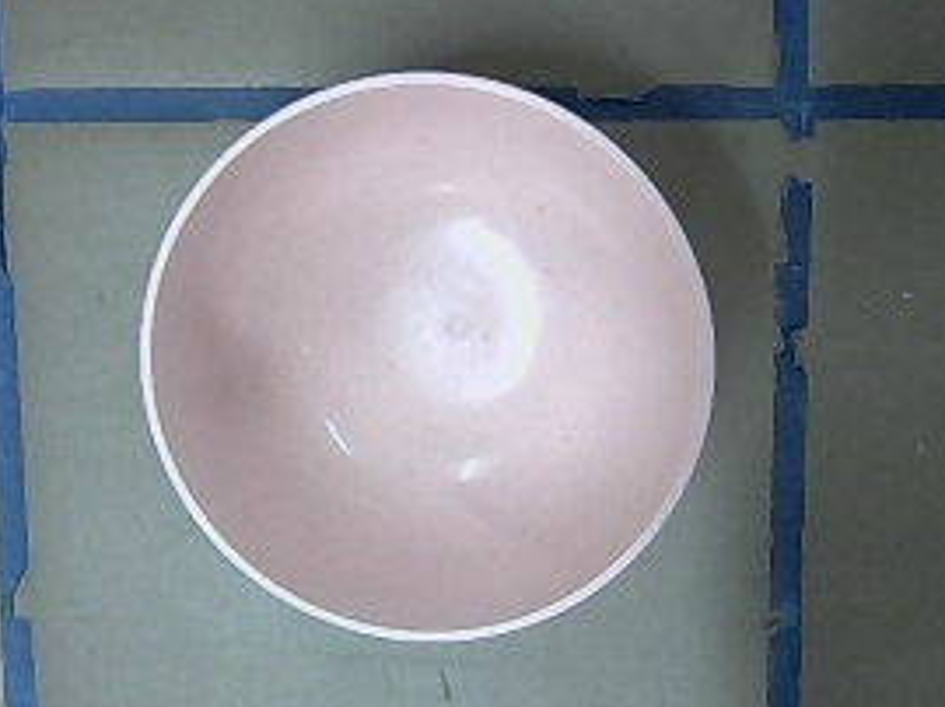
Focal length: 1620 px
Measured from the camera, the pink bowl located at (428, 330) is 0.478 meters away.
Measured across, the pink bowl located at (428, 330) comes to 0.148 meters.
